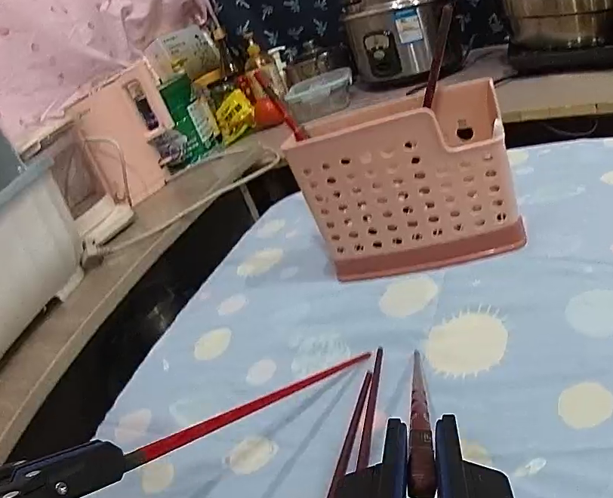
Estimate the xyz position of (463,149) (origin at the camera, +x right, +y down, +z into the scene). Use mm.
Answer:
(121, -82, 353)

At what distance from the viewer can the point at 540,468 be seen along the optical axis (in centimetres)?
20.8

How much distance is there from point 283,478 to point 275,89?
106.5cm

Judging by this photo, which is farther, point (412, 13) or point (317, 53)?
point (317, 53)

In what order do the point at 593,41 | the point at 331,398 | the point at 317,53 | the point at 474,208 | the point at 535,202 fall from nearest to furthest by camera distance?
1. the point at 331,398
2. the point at 474,208
3. the point at 535,202
4. the point at 593,41
5. the point at 317,53

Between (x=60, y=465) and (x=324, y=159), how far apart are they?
12.06 inches

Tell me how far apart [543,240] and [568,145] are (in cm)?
23.9

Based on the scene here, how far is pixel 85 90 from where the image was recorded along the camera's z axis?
947 mm

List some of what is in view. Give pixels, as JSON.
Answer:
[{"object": "dark chopstick", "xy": [420, 408]}]

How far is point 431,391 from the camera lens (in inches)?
11.50

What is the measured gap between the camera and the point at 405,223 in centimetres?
40.2

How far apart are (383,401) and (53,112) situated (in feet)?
3.03

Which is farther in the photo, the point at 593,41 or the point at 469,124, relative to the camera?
the point at 593,41

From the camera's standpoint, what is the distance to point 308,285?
478 millimetres

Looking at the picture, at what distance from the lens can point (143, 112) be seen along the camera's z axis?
0.87 metres

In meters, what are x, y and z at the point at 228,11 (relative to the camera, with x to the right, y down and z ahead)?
(-0.280, -0.737, 1.319)

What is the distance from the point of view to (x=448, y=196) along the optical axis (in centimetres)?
38.1

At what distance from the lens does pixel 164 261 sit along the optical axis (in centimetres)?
78.2
